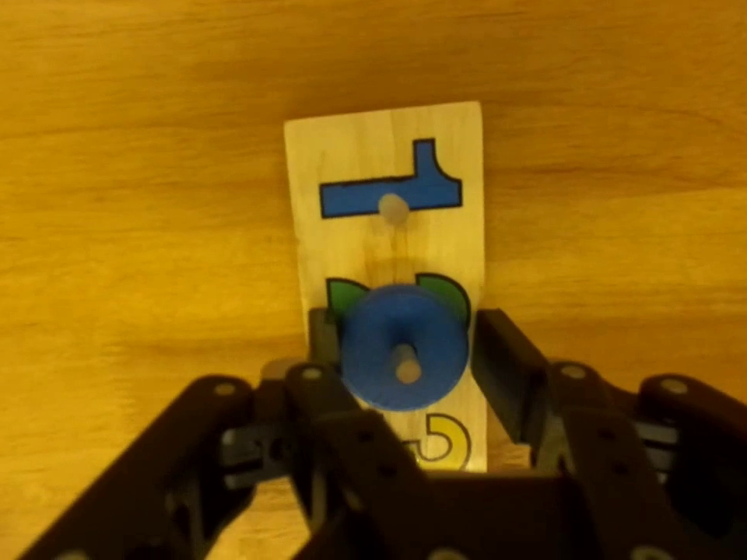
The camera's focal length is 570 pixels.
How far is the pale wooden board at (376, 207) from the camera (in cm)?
16.5
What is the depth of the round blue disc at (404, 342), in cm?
16.4
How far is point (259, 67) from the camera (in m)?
0.160
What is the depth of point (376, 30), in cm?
15.7
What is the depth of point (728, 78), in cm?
15.9
